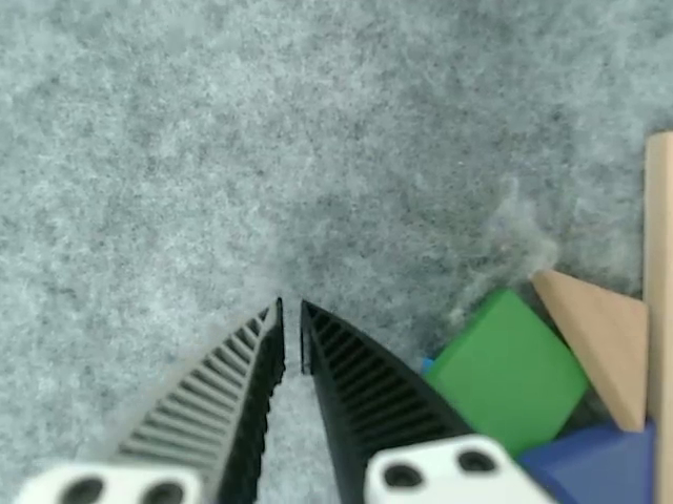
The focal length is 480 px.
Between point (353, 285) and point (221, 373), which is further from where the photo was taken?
point (353, 285)

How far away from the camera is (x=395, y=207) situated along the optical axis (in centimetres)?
13.0

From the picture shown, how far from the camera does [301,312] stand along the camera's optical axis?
4.89 inches

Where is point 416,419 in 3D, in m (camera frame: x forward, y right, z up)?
(0.086, 0.016, -0.031)

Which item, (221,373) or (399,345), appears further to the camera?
(399,345)

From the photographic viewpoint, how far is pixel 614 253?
0.132 metres

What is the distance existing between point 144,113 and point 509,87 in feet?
0.322

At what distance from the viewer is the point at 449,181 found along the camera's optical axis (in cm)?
13.0

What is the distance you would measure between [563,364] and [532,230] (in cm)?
3.6

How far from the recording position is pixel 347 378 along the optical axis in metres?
0.099

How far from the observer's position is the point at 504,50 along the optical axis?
0.129 meters

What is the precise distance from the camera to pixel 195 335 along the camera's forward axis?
0.131 meters

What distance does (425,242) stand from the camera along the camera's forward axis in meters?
0.130

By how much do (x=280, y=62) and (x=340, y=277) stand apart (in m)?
0.060

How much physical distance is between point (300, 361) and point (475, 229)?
60mm

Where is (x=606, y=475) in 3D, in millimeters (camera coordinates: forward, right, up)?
(113, 66, -54)

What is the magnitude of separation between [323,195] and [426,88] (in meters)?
0.040

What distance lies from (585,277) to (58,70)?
15.2 cm

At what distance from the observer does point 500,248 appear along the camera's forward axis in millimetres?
131

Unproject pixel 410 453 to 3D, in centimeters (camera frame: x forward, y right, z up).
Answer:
(7.5, 1.3, -3.2)
